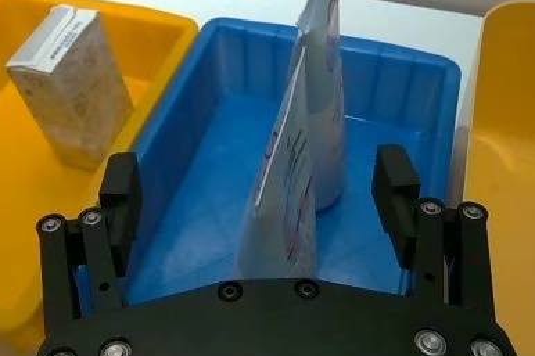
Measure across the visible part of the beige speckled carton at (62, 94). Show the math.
Physical size ~ 6.8 cm
Opposite edges: (31, 114), (116, 62)
Size in the image = sqrt((116 - 31)**2 + (114 - 62)**2) = 100 px
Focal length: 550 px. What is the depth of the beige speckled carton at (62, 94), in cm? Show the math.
Distance = focal length * physical size / size in the image = 550 * 6.8 / 100 = 37.4 cm
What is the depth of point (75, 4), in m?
0.43
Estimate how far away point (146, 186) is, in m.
0.33
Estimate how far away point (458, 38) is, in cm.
48.5
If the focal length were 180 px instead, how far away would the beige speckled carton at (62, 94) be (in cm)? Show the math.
Distance = focal length * physical size / size in the image = 180 * 6.8 / 100 = 12.2 cm
